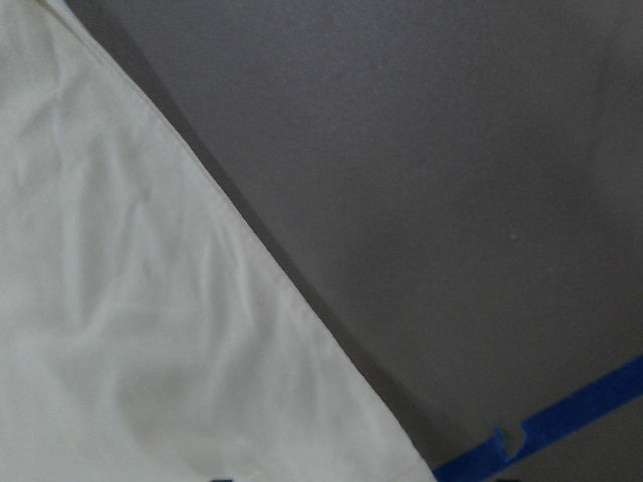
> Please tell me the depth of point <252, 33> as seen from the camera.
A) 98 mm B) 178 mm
B
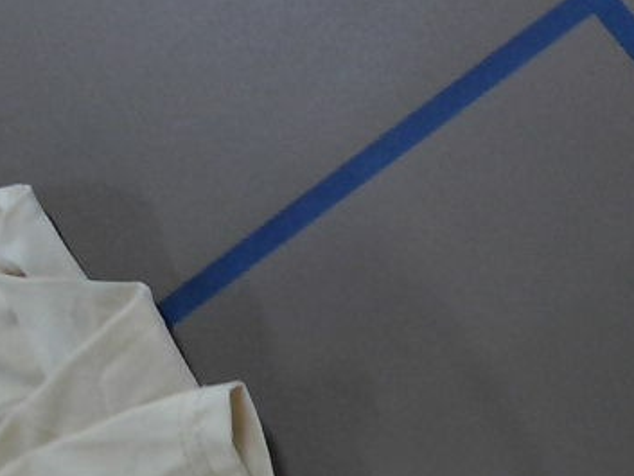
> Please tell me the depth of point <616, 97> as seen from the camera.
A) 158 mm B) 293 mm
B
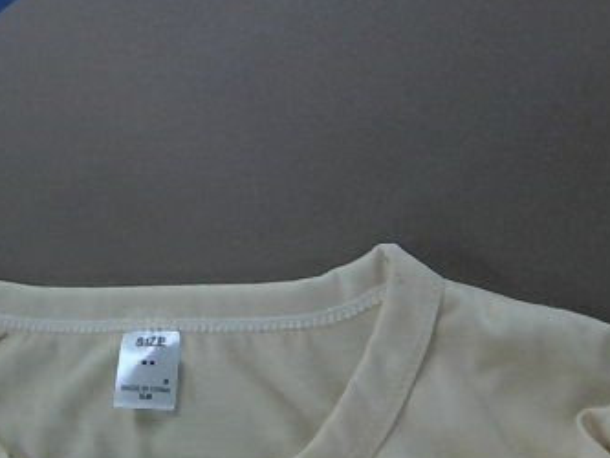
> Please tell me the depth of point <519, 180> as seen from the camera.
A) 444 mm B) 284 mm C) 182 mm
B
